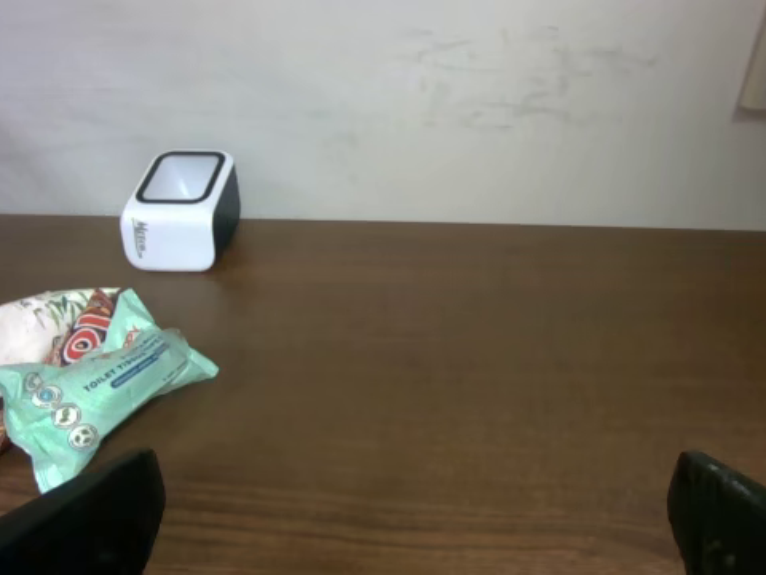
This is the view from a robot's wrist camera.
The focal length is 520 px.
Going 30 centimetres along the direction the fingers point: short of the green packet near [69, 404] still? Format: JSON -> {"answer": false}
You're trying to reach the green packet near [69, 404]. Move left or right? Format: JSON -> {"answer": "left"}
